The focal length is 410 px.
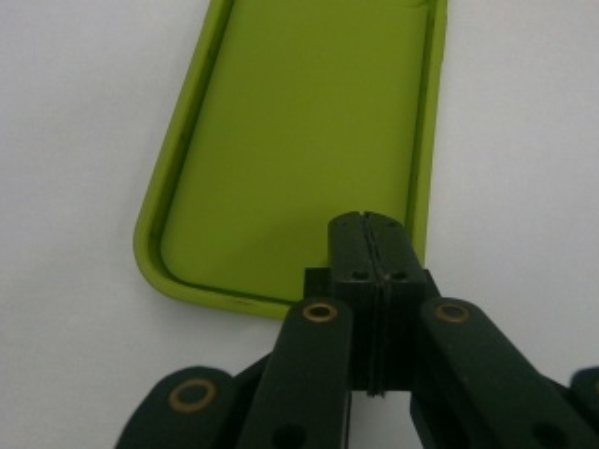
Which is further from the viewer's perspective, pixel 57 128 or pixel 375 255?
pixel 57 128

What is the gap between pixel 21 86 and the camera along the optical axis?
131 millimetres

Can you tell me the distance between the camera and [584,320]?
0.377 ft

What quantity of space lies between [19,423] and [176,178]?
73mm

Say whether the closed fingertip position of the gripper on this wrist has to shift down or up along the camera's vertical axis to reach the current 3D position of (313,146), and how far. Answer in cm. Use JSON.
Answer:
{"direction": "up", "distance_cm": 3.2}

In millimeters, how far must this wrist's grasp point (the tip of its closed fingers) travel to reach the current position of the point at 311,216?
17

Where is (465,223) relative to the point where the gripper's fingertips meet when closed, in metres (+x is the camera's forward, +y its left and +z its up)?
(0.010, -0.036, 0.008)

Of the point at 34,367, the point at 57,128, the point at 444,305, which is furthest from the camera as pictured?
the point at 57,128

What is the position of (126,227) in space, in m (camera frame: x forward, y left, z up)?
(0.118, 0.049, -0.001)

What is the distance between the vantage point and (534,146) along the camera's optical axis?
13.2 cm

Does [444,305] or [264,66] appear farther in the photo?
[264,66]

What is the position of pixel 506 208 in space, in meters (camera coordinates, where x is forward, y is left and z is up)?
(0.125, -0.066, 0.005)

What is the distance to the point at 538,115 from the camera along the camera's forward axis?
0.136 meters

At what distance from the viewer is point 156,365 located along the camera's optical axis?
0.352 feet

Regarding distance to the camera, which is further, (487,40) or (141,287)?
(487,40)

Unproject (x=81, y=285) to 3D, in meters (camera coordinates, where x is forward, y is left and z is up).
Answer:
(0.113, 0.059, -0.016)

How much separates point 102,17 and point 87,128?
42mm

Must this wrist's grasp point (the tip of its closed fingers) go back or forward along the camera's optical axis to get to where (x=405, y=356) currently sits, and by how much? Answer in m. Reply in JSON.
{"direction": "back", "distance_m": 0.040}

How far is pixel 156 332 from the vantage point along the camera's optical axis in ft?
0.360

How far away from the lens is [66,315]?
11.0cm

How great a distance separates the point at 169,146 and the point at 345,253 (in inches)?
2.56

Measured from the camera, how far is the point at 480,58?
142 mm

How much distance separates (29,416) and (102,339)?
2.3 cm

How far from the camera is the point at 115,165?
124 mm

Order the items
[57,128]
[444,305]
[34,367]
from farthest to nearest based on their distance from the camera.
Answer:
1. [57,128]
2. [34,367]
3. [444,305]

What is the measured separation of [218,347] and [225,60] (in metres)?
0.091

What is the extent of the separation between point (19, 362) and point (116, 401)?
27 mm
